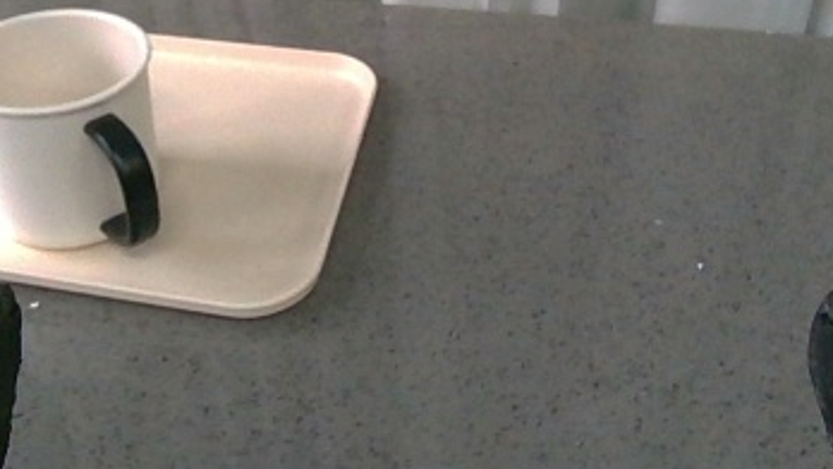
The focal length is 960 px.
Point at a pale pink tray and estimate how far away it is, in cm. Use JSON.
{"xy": [259, 125], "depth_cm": 56.0}
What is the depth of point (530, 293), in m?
0.439
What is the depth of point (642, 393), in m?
0.390
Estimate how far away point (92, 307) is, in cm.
43.4
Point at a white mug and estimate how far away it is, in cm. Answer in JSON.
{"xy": [53, 84], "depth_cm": 49.5}
